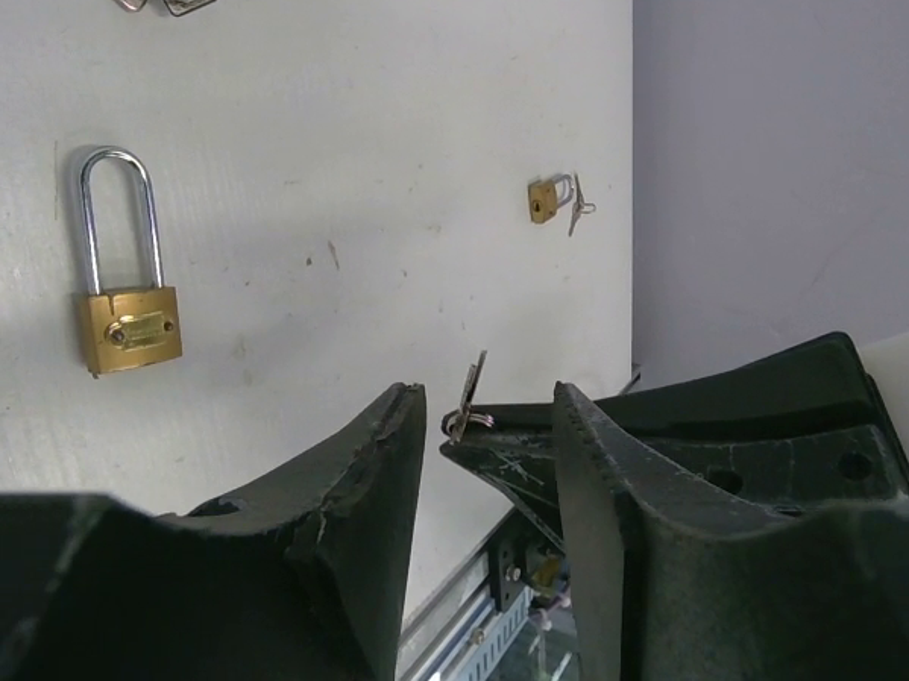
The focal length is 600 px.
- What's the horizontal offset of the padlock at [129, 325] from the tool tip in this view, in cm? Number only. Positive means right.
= -11.9
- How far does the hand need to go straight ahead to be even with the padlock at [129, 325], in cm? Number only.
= 4.1
